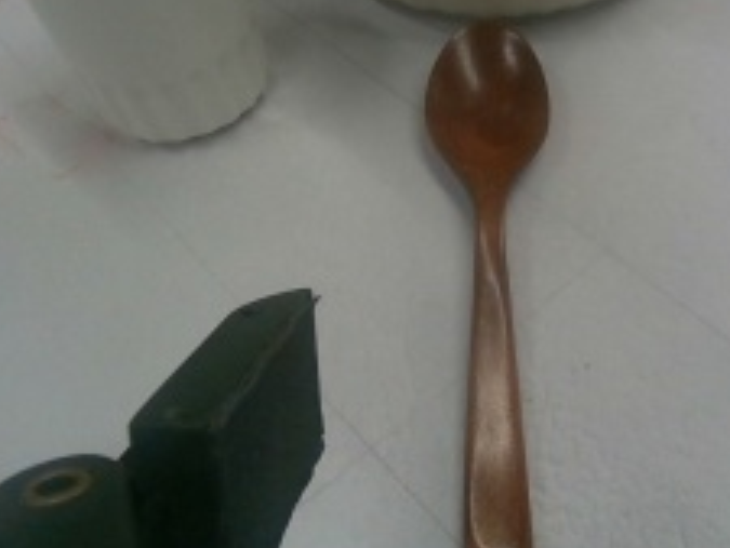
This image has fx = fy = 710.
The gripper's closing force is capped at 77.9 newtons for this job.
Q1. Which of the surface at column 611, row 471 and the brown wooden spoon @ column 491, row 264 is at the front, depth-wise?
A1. the surface at column 611, row 471

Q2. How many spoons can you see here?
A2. There is one spoon.

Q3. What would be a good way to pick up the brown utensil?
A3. Grip it gently by the handle.

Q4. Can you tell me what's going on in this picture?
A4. A dark gripper finger reaches in over a pale surface where a brown spoon lies near two off-white items that are partly cut off at the top.

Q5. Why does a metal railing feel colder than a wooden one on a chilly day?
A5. Metal conducts heat away from your hand faster than wood does.

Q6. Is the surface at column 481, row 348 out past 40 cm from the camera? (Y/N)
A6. N

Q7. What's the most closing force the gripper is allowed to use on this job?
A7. The closing force is capped at 77.9 newtons.

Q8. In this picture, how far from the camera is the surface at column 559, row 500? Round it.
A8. 17 cm

